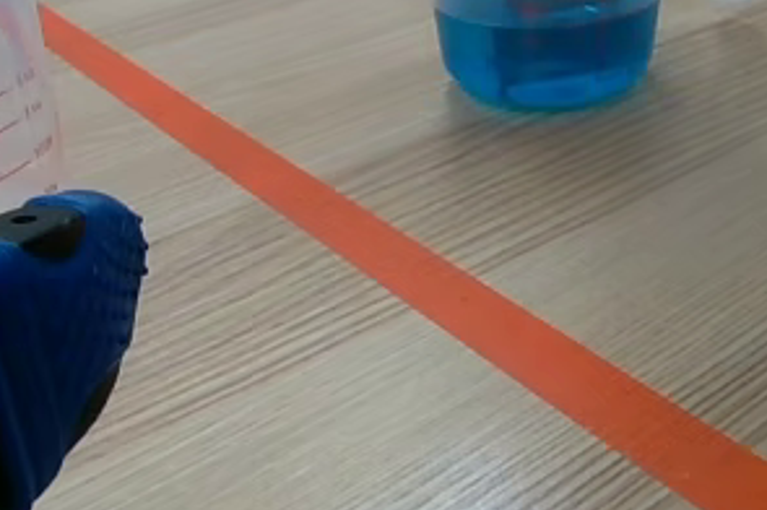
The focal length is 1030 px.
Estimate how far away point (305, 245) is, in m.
0.290
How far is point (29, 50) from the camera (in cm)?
23.9
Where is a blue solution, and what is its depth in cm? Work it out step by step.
Position in the image: (570, 55)
Opposite edges: (441, 41), (654, 37)
Apparent span = √((654 - 441)² + (41 - 37)²) = 213 px
Real span ≈ 7.3 cm
Distance from the camera = focal length × real span / apparent span = 1030 × 7.3 / 213 = 35.3 cm
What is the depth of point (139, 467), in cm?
21.7
